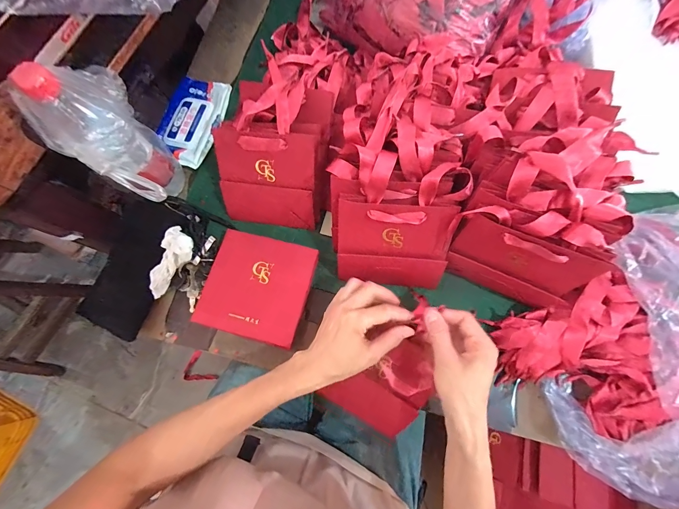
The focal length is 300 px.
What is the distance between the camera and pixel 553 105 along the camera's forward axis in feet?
1.124

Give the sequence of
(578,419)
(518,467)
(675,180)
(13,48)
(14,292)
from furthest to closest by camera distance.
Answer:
(14,292) → (518,467) → (675,180) → (578,419) → (13,48)

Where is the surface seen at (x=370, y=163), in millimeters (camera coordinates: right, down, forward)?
(34, -98, 322)

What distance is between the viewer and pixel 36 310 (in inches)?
30.73

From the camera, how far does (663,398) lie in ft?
1.098

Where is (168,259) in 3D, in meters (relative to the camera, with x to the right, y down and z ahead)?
(-0.244, 0.008, 0.424)

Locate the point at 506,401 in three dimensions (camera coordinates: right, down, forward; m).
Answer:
(0.218, 0.193, 0.389)

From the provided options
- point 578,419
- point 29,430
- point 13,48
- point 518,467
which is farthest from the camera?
point 29,430

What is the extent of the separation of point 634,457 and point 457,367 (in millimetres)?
221

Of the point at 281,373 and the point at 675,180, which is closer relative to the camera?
the point at 281,373

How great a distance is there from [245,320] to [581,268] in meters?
0.391

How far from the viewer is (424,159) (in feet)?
1.073

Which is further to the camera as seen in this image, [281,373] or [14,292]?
[14,292]

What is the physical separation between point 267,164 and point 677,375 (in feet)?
1.811

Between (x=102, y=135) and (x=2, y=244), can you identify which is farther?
(x=2, y=244)

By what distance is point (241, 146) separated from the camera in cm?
39.5

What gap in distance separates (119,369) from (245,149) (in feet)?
2.821

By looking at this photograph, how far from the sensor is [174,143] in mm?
487

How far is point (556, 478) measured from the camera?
0.576 meters

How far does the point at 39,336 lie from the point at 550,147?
3.979ft

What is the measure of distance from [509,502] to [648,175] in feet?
2.181

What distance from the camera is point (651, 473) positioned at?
315mm

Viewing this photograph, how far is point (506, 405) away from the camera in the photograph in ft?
1.272
